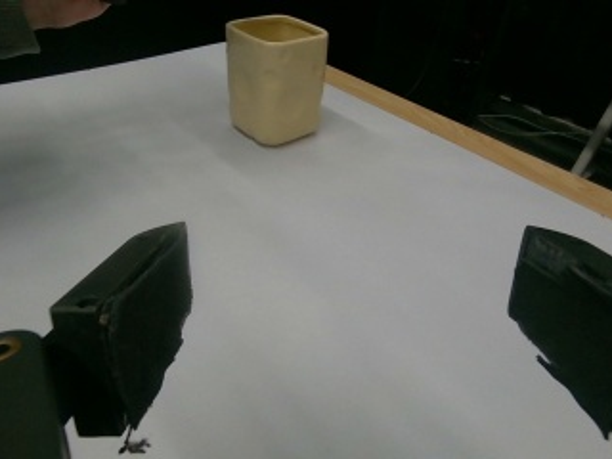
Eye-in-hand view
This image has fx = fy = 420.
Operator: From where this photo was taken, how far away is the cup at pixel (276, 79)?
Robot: It's about 0.392 m away.
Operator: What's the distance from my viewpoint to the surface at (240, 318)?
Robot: Close to 0.280 m.
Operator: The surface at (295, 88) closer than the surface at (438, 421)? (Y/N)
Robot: N
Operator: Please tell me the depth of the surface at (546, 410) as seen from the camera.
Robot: About 0.244 m.
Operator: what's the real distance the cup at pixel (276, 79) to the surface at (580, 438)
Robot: It's about 0.356 m.
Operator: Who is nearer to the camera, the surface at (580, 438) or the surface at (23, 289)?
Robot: The surface at (580, 438), by the look of it.
